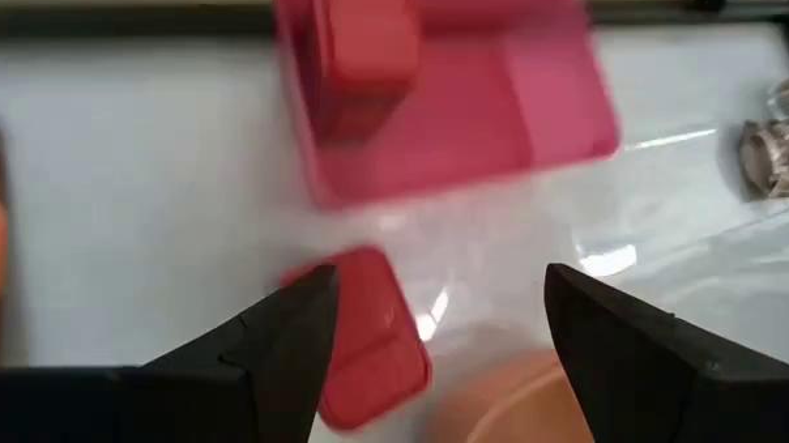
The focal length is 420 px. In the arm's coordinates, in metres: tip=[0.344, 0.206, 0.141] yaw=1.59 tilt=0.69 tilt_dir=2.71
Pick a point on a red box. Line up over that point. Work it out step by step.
Red box: at (367, 339)
Where the gripper would land: (378, 299)
Offset right in the picture ≈ -0.004 m
Offset up in the picture ≈ -0.015 m
Picture right, in the arm's axes = (cos(yaw), sin(yaw)) = (cos(1.59), sin(1.59)) = (-0.019, 1.000)
Picture up, in the arm's axes = (-sin(yaw), cos(yaw)) = (-1.000, -0.019)
Move = offset right · picture right + offset up · picture up = -0.004 · (-0.019, 1.000) + (-0.015) · (-1.000, -0.019) = (0.015, -0.004) m
Goal = tip + move = (0.344, 0.206) + (0.015, -0.004) = (0.359, 0.202) m
Length of the move = √(0.015² + (-0.004)²) = 0.016 m
Lined up to begin with (within 0.02 m)? 0.016 < 0.02, so yes
